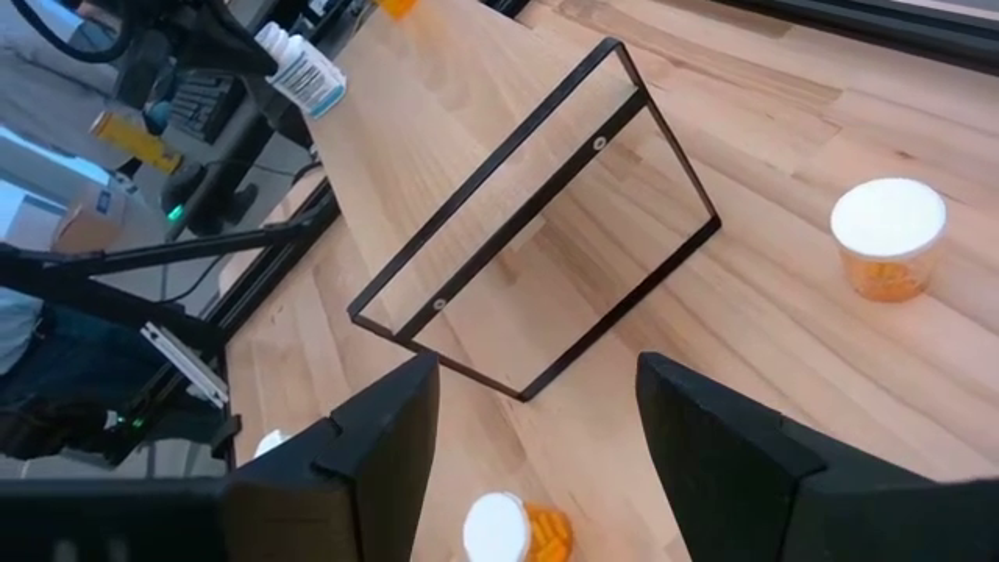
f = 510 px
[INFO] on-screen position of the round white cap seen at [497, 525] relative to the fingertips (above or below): Below
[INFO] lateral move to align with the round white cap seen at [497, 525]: Left by 1.0 centimetres
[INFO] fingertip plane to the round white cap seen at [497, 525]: 13.6 centimetres
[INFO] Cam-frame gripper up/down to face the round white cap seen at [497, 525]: Down
